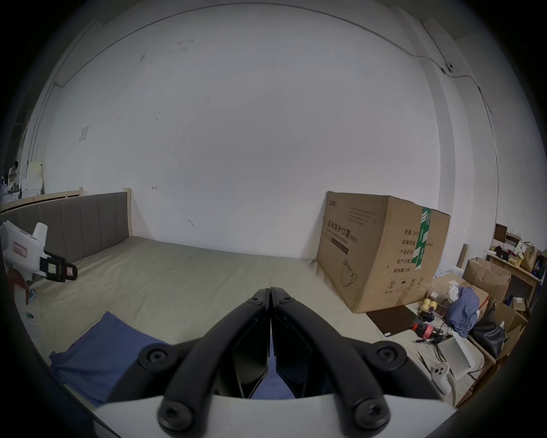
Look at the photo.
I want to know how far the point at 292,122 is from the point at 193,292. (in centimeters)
Straight line: 114.1 cm.
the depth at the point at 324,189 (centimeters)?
Depth: 107.5 cm.
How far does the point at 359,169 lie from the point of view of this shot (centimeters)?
106.2 cm.
